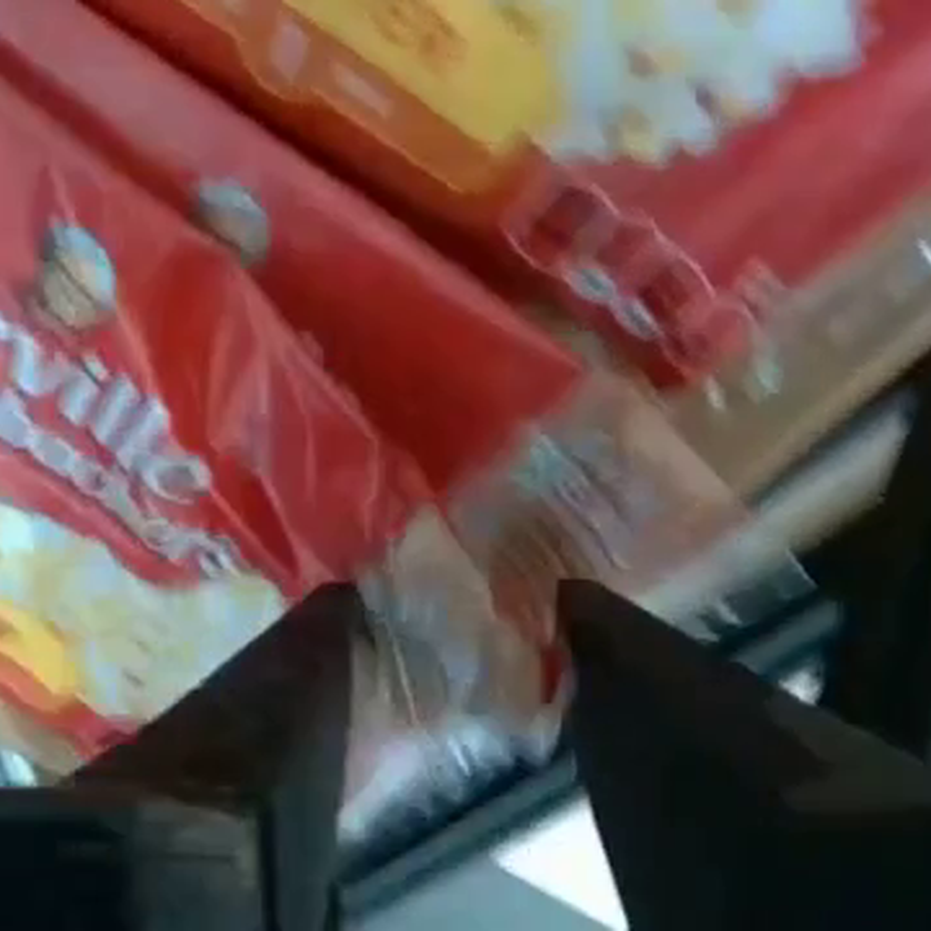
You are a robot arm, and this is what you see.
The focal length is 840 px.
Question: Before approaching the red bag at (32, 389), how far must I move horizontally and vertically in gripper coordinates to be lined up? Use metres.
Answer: 0.057 m left and 0.025 m up

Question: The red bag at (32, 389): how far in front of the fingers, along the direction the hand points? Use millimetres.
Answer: 18 mm

